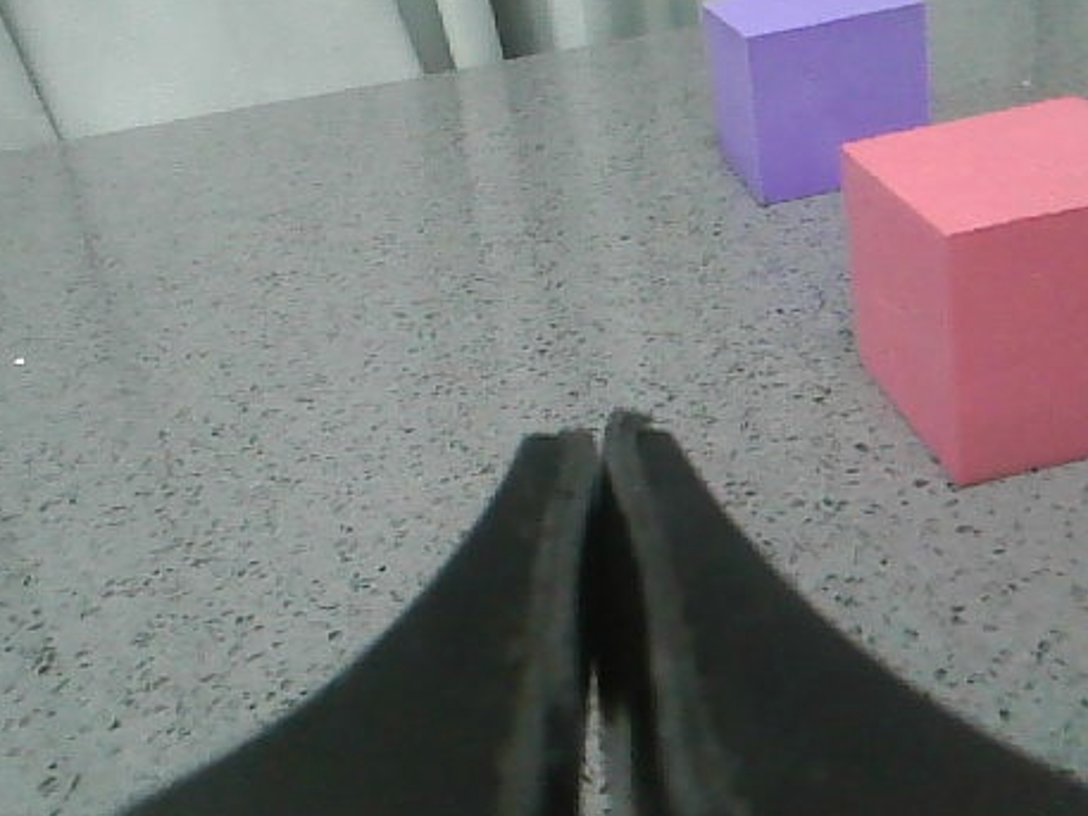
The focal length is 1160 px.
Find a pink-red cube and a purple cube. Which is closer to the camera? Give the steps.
Pink-red cube: at (1039, 248), depth ≈ 22.6 cm
Purple cube: at (817, 63), depth ≈ 38.0 cm
Depths: 22.6 < 38.0
Answer: pink-red cube
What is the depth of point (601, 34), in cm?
65.5
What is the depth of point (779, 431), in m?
0.27
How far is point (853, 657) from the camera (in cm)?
7.3
